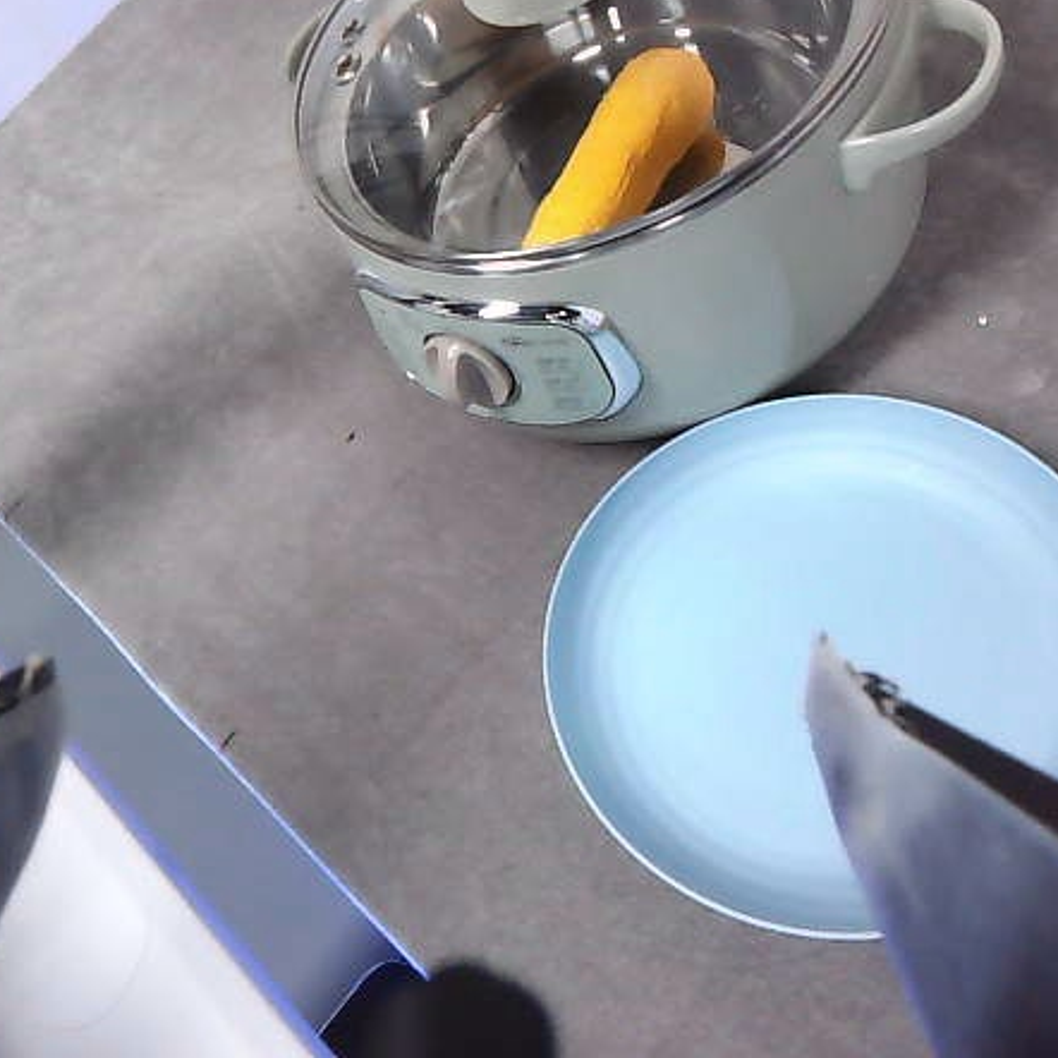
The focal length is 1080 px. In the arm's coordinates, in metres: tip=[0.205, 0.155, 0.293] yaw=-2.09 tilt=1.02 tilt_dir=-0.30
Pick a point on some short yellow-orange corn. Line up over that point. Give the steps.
Short yellow-orange corn: pixel (623, 144)
Going straight down, the gripper lands at: (726, 1033)
Offset right in the picture ≈ 0.015 m, after correcting for the viewing angle (in raw pixels, the point is left of the landing spot)
Offset up in the picture ≈ 0.321 m
Picture right, in the arm's axes = (cos(yaw), sin(yaw)) = (cos(-2.09), sin(-2.09)) = (-0.496, -0.868)
Picture up, in the arm's axes = (-sin(yaw), cos(yaw)) = (0.868, -0.496)
Move = offset right × picture right + offset up × picture up = 0.015 × (-0.496, -0.868) + 0.321 × (0.868, -0.496) = (0.271, -0.172) m
New position = tip + move = (0.205, 0.155) + (0.271, -0.172) = (0.476, -0.017) m
Distance to move = √(0.271² + (-0.172)²) = 0.321 m
Lined up before moving (within 0.02 m)? 0.321 ≥ 0.02, so no
